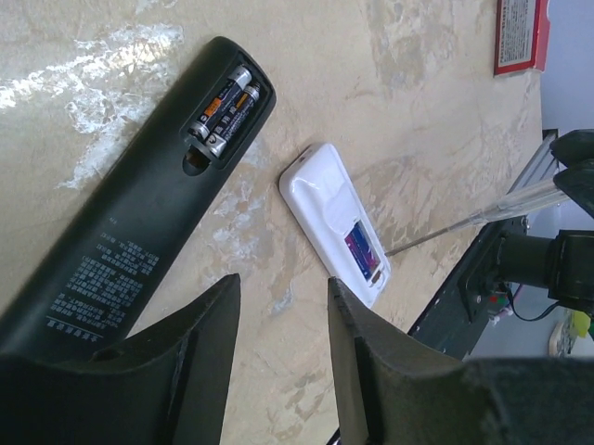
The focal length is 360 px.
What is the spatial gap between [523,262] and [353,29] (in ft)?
1.129

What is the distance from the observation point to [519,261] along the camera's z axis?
43.7 centimetres

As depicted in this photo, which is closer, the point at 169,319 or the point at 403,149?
the point at 169,319

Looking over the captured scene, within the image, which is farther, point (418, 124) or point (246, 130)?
point (418, 124)

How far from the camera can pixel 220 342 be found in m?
0.108

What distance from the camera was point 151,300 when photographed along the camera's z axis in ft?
0.600

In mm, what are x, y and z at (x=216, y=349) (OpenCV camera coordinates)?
(-25, 35, 103)

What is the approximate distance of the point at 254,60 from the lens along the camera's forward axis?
190 mm

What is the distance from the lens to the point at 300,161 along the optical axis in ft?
0.750

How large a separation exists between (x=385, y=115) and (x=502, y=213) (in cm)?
13.9

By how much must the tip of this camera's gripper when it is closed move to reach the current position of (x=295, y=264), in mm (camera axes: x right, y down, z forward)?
(3, 2, 99)

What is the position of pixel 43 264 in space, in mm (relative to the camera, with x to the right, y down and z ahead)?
(-104, 16, 143)

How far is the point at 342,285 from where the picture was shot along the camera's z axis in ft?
0.445

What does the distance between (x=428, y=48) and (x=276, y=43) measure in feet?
0.591

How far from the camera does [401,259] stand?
0.338m

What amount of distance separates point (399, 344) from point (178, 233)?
0.123 meters

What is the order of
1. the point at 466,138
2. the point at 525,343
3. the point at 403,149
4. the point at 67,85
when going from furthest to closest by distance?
the point at 525,343 > the point at 466,138 > the point at 403,149 > the point at 67,85

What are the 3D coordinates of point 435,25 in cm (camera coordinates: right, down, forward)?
(12.3, -18.5, 33.2)

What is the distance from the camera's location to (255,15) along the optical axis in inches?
8.01

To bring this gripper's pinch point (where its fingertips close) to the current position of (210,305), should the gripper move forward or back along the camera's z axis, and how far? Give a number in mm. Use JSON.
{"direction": "back", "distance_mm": 40}

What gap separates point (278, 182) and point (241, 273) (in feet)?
0.201

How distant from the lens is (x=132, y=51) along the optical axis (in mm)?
163

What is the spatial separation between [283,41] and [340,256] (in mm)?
141

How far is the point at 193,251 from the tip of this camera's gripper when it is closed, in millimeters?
70

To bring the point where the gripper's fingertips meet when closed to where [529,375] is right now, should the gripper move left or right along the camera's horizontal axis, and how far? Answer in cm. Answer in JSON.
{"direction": "right", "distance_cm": 2.9}

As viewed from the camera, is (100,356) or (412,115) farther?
(412,115)

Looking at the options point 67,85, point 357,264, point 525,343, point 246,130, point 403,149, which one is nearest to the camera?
point 67,85
